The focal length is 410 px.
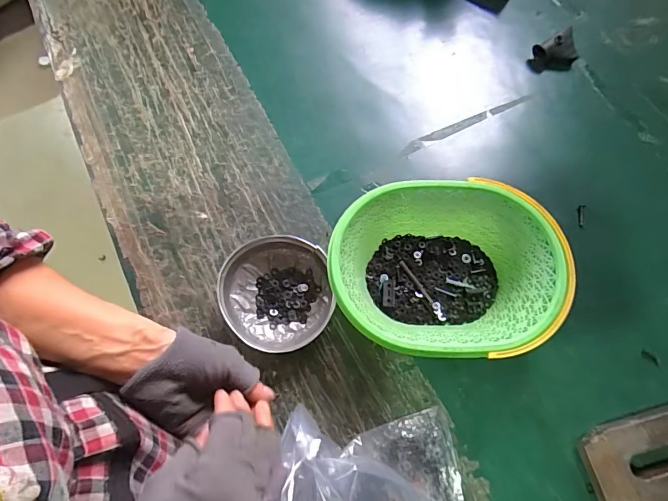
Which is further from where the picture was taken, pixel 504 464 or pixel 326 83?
pixel 326 83

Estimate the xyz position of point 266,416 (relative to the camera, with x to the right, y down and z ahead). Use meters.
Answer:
(-0.059, 0.144, 0.355)

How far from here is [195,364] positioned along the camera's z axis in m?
0.347

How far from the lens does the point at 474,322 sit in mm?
517

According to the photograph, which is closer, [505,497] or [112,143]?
[505,497]

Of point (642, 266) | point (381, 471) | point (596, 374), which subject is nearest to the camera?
point (381, 471)

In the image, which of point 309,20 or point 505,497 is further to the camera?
point 309,20

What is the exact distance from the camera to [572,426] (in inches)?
18.93

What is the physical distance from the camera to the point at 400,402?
491mm

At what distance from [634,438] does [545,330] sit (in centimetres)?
15.5

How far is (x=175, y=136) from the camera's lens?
2.024ft

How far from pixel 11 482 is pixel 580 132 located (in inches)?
29.14

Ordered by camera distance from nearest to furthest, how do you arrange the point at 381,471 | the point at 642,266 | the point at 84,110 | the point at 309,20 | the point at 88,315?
the point at 88,315, the point at 381,471, the point at 642,266, the point at 84,110, the point at 309,20

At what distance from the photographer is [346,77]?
26.12 inches

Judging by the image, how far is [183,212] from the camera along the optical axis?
57.1cm

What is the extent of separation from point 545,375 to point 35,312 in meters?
0.534

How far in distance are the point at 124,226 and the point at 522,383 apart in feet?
1.827

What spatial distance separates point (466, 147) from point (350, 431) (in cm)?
42.9

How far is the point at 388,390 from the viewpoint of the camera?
19.55 inches

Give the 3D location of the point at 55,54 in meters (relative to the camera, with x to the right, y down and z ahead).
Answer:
(-0.461, -0.324, 0.677)

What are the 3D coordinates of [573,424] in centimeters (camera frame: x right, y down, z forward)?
(28.2, 20.5, 48.2)

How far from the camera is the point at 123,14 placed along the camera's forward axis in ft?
2.321

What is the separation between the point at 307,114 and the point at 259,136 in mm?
85
